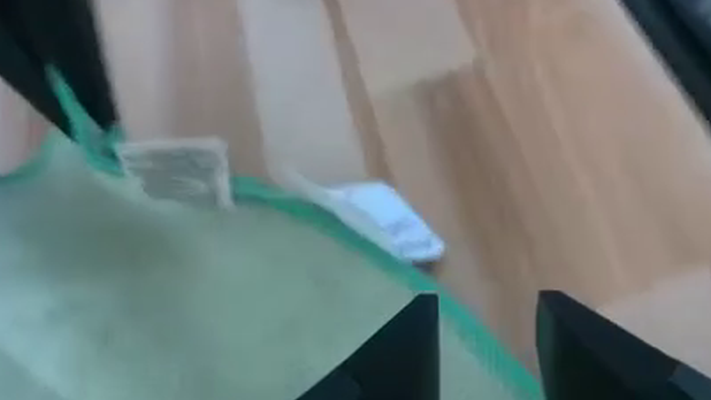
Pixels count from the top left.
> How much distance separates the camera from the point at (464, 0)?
Approximately 8.7 inches.
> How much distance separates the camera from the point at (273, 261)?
Approximately 7.7 inches.
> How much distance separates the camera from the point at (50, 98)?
Approximately 6.9 inches.
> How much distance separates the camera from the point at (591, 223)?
Approximately 6.3 inches.
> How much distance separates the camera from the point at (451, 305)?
Approximately 6.5 inches.
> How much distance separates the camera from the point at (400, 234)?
Approximately 7.1 inches.
